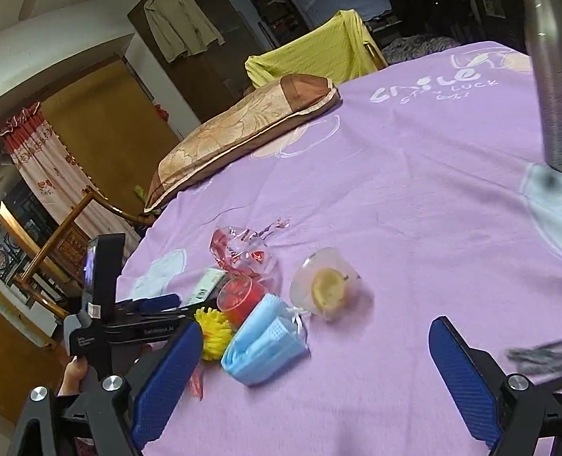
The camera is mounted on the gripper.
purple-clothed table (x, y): [413, 210]
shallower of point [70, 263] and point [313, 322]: point [313, 322]
